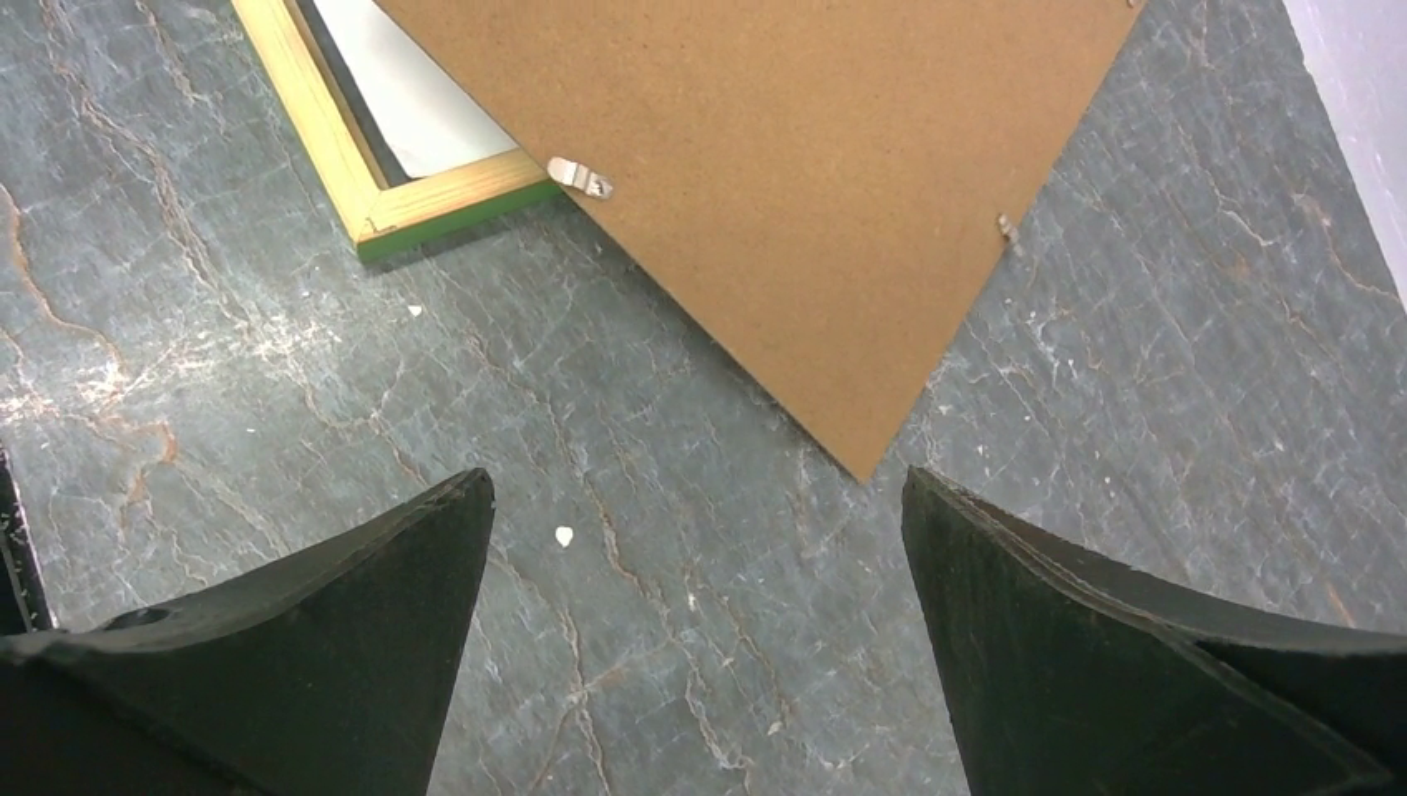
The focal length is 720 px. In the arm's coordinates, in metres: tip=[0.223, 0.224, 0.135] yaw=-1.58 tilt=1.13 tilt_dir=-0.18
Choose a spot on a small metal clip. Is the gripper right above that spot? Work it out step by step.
Small metal clip: pixel (569, 173)
Spot straight below the gripper: (582, 513)
Gap right in the picture ≈ -0.018 m
Gap up in the picture ≈ 0.106 m
Picture right, in the arm's axes = (cos(yaw), sin(yaw)) = (cos(-1.58), sin(-1.58)) = (-0.009, -1.000)
Picture up, in the arm's axes = (-sin(yaw), cos(yaw)) = (1.000, -0.009)
Move = gap right * picture right + gap up * picture up = -0.018 * (-0.009, -1.000) + 0.106 * (1.000, -0.009) = (0.106, 0.017) m
Target = tip + move = (0.223, 0.224) + (0.106, 0.017) = (0.329, 0.241) m
Distance to move = sqrt(0.106^2 + 0.017^2) = 0.107 m
Lined up (within 0.02 m)? 0.107 >= 0.02, so no
